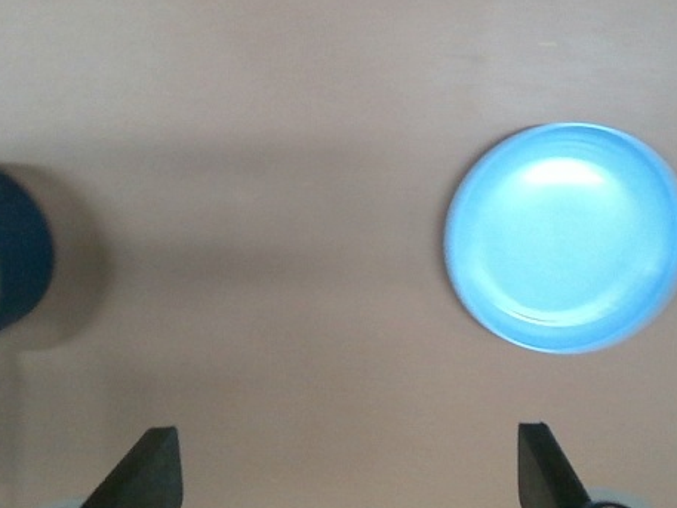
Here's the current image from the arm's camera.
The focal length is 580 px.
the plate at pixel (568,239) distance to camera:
48 cm.
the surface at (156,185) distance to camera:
51 cm.
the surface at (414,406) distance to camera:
54 cm.
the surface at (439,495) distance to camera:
56 cm.
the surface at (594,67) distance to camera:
45 cm.
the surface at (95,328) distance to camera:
55 cm.
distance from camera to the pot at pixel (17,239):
49 cm.
